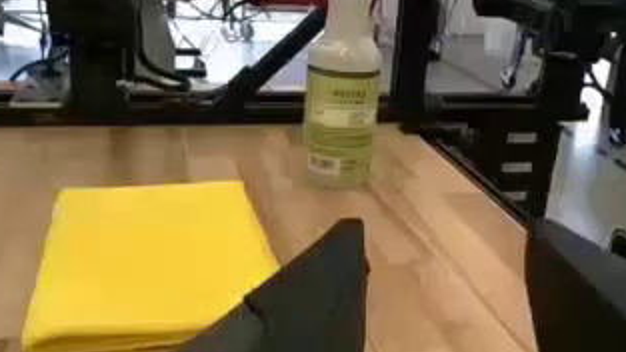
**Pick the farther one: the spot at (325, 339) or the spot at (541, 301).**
It's the spot at (541, 301).

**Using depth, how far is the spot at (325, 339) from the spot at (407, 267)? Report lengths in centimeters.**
That's roughly 43.6 centimeters.

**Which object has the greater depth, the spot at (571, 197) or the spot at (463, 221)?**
I'd go with the spot at (571, 197).

